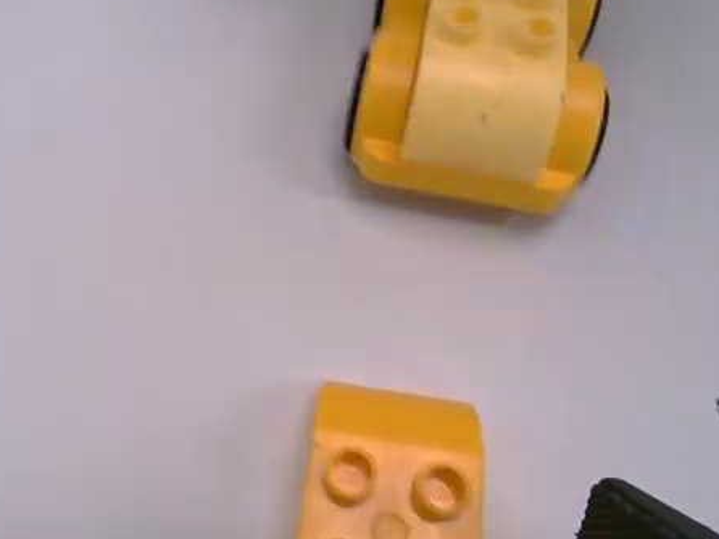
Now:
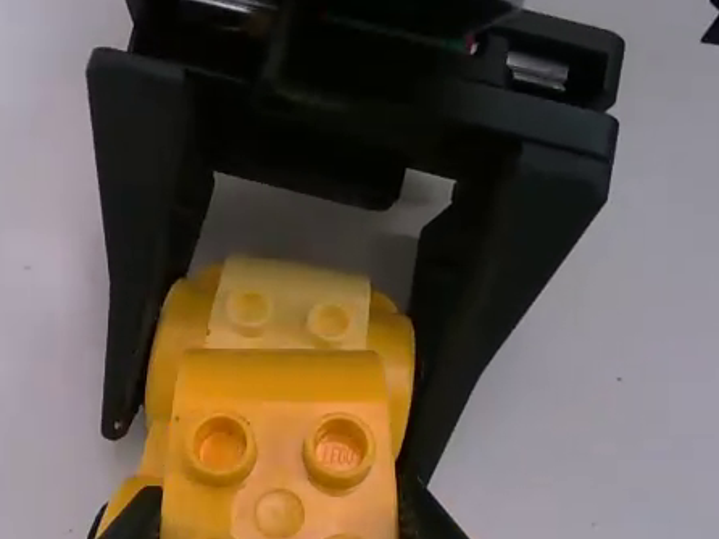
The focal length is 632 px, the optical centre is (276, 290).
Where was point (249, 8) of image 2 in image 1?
out of view
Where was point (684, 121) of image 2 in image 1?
out of view
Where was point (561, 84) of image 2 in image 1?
out of view
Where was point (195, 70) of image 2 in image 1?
out of view
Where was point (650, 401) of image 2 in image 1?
out of view
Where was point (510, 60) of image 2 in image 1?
out of view
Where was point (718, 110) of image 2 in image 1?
out of view
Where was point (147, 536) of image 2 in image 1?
on the gripper
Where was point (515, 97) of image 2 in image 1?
out of view
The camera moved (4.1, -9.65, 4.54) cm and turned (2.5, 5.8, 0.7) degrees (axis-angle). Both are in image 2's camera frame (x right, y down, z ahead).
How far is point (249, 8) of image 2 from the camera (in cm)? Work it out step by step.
In image 1: out of view, so can't triangulate
Depth by eye ≈ 12.1 cm
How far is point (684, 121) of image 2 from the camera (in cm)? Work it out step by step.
In image 1: out of view, so can't triangulate
Depth by eye ≈ 22.7 cm
